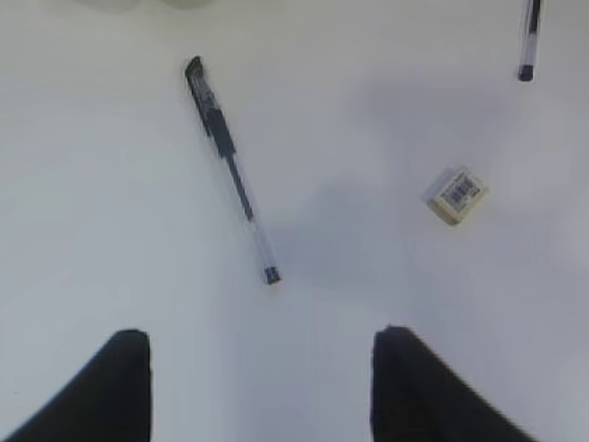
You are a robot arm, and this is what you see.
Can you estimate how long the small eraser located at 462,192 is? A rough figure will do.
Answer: 3 cm
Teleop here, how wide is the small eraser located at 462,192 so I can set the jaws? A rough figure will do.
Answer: 2 cm
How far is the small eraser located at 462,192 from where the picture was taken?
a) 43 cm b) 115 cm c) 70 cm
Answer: a)
